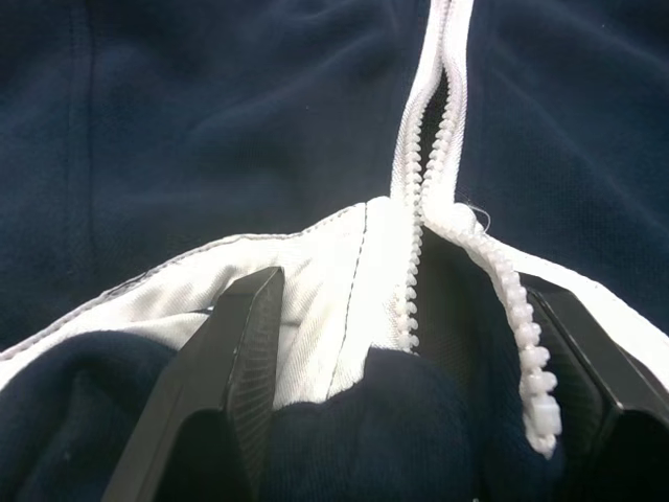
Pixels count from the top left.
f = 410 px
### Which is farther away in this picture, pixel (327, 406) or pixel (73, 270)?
pixel (73, 270)

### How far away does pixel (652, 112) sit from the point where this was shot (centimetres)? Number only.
12.6

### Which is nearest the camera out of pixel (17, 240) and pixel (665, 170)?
pixel (17, 240)

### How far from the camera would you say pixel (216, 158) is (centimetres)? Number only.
11.3

